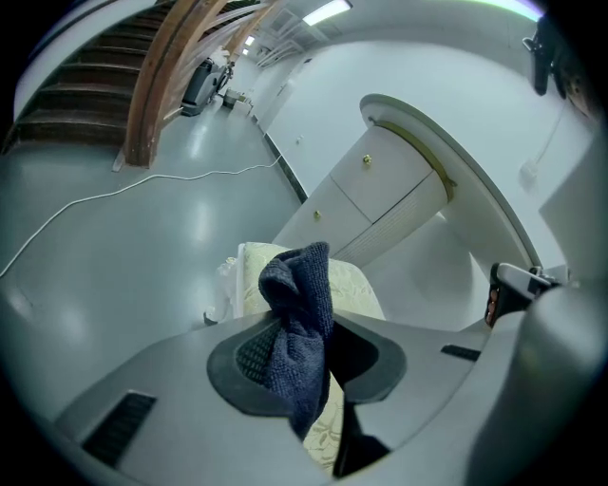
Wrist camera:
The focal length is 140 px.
- Estimate the camera's range to the cloth near (x=298, y=313).
(A) 26.9 cm (B) 12.8 cm (C) 18.5 cm (D) 8.8 cm
- D
- Between the surface at (x=305, y=116) and the cloth near (x=298, y=313), how far is it?
(A) 212.4 cm (B) 739.0 cm (C) 396.2 cm
- A
- Range to the surface at (x=305, y=116)?
(A) 69.8 cm (B) 146.0 cm (C) 33.4 cm (D) 305.3 cm
- B
- Need depth of the surface at (x=347, y=252) from the camera.
(A) 115.0 cm (B) 46.8 cm (C) 73.3 cm (D) 180.4 cm
- B
